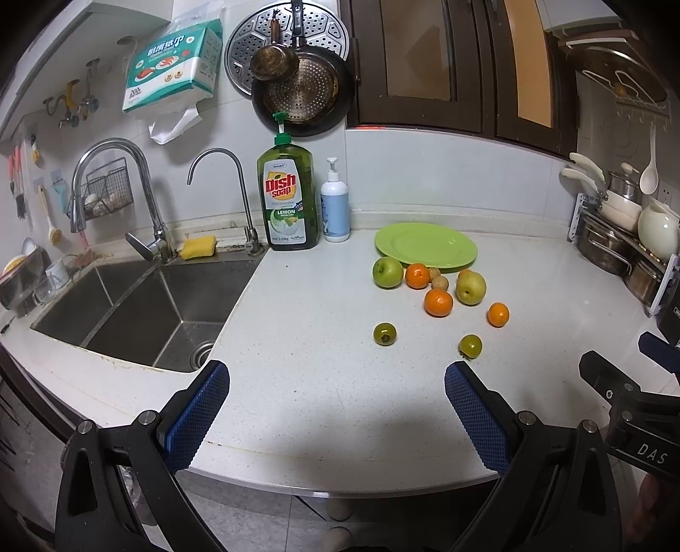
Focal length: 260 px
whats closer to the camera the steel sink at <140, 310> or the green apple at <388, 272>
the green apple
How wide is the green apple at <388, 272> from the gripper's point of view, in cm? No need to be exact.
5 cm
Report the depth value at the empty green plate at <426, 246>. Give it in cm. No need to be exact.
54 cm
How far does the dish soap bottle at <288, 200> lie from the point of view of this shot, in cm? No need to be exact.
49 cm
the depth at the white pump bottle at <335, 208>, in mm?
533 mm
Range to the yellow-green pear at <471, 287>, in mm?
351 mm
